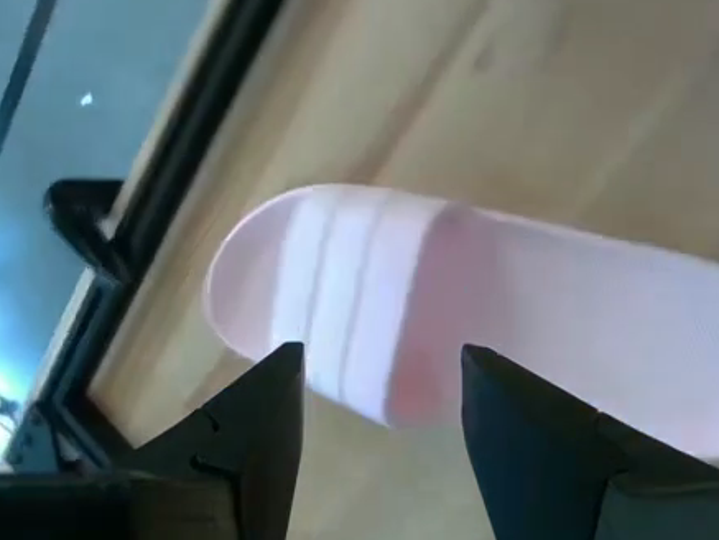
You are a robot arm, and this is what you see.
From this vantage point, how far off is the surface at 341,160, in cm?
27.5 cm
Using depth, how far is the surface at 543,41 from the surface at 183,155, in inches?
7.7 in
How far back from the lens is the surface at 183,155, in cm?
30.1 cm
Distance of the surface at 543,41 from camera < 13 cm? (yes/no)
no
